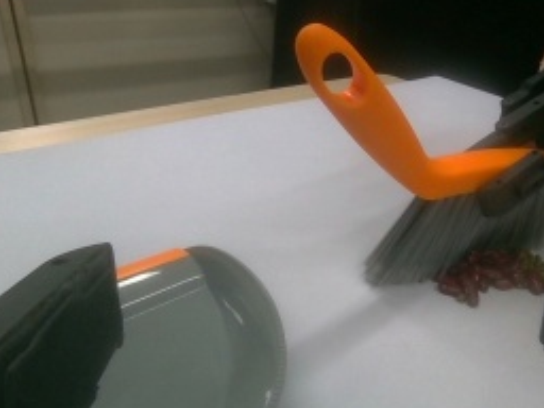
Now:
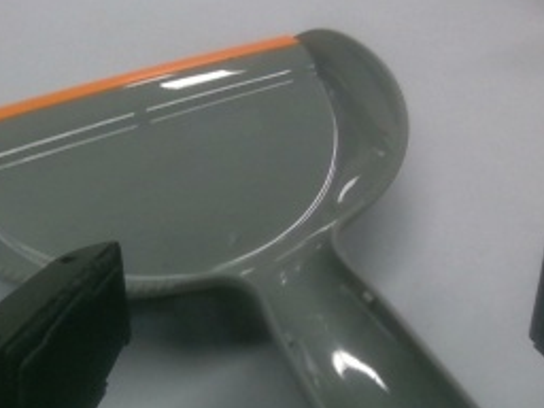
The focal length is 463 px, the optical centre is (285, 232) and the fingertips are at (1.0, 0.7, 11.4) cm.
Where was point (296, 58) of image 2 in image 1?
[191, 268]
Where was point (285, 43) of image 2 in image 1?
[180, 255]
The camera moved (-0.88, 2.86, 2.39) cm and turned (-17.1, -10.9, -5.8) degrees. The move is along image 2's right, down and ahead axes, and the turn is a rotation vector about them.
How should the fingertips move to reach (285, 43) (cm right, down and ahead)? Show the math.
Same point in image 1: (180, 255)
Lens distortion: small
With the camera's turn undone = (180, 255) rotated by (17.1, 10.9, 5.8) degrees = (274, 109)
Parallax in y = 109 - 43 = 66 px
Pixels from centre = 109 - 232 = -123 px
Depth = (focal length · move down - pixels from centre · move ahead) / parallax = (463 · 2.86 - (-123) · 2.39) / 66 = (1324.18 - (-293.97)) / 66 = 1618.15 / 66 = 24.5 cm
Right of the camera = (x - centre x) · depth / focal length = (285 - 285) · 24.5 / 463 = 0.0 cm
Down from the camera = (y - centre y) · depth / focal length = (43 - 232) · 24.5 / 463 = -10.0 cm
Offset = (right, down, depth) - fingertips = (0.0, -10.0, 24.5) - (1.0, 0.7, 11.4) = (-1.0, -10.7, 13.1) cm
Between the fingers? no
